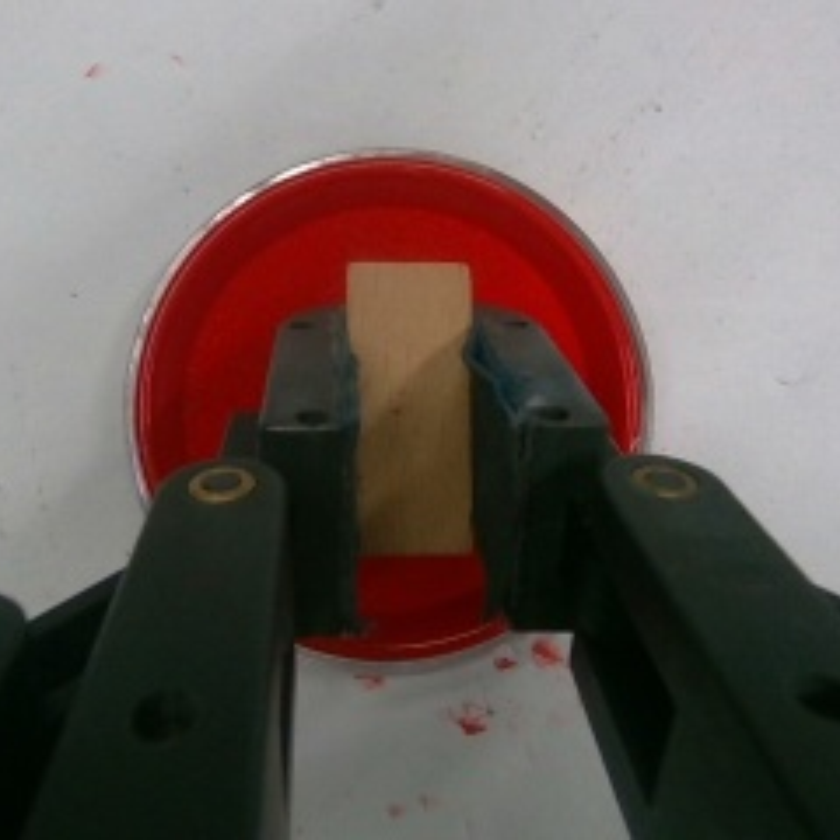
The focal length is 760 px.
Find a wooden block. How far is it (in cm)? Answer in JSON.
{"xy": [407, 295], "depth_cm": 10.3}
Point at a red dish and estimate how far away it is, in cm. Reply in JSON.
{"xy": [362, 208], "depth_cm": 11.9}
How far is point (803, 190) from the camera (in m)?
0.13
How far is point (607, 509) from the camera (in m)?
0.07
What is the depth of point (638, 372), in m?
0.11
